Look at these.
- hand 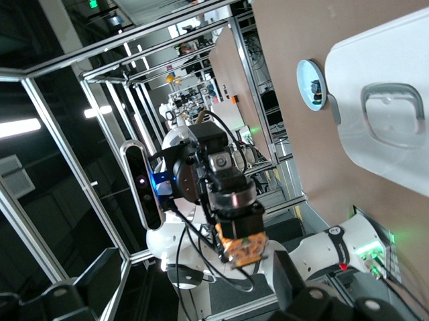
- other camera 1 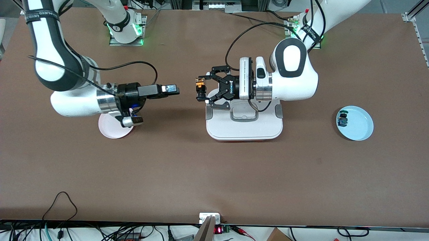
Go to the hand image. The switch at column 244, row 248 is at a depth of 21.6 cm.
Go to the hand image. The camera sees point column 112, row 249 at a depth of 14.3 cm.
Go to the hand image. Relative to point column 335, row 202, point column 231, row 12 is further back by 81.2 cm.
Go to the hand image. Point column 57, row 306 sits 9.8 cm from the camera.
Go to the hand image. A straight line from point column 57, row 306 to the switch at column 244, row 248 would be 14.6 cm long.
